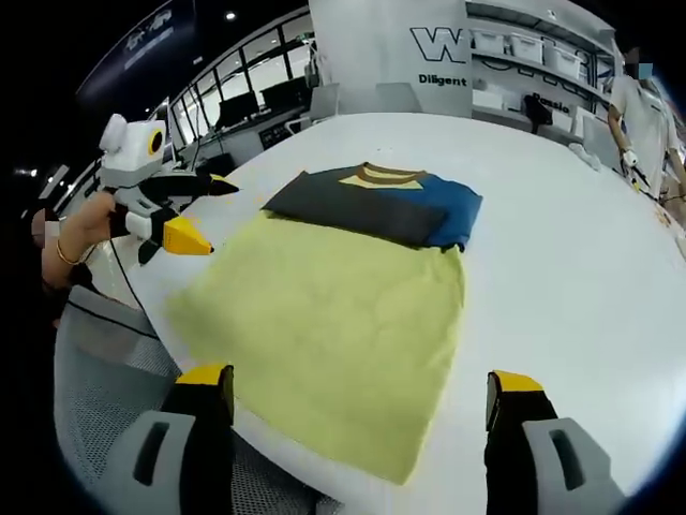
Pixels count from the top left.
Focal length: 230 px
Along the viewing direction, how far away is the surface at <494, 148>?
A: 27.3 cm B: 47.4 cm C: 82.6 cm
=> B
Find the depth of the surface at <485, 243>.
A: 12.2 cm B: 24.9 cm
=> B
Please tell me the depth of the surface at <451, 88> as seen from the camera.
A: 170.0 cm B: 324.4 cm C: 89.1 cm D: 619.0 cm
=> A
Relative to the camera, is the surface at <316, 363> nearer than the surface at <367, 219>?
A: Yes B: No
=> A
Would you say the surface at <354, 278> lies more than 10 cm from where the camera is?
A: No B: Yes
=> B
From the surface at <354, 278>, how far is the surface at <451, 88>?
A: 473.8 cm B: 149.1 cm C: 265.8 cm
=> C
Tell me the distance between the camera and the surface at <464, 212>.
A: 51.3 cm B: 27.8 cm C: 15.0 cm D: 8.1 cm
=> B
